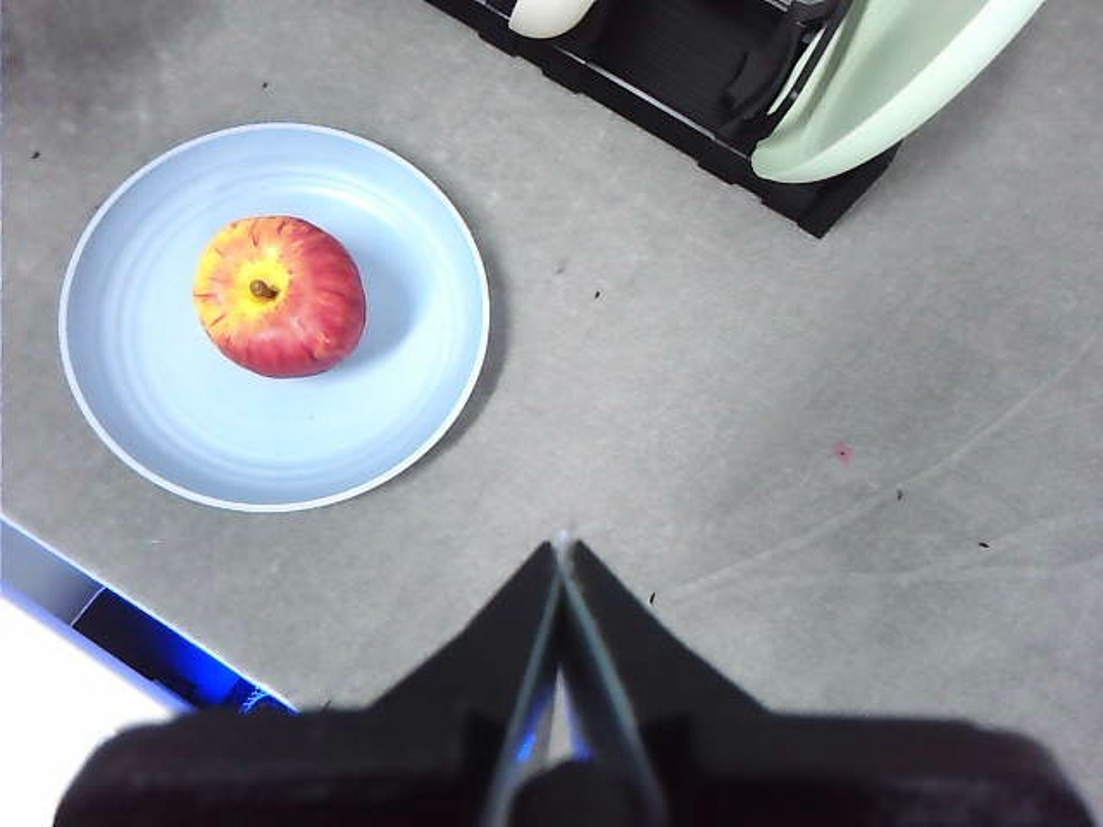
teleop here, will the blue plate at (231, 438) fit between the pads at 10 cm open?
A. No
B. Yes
A. No
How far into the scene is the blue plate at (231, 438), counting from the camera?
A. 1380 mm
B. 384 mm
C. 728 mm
B. 384 mm
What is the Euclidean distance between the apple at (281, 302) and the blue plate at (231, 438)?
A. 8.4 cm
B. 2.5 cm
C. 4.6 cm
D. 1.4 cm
A. 8.4 cm
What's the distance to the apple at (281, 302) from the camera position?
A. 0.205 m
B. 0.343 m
B. 0.343 m
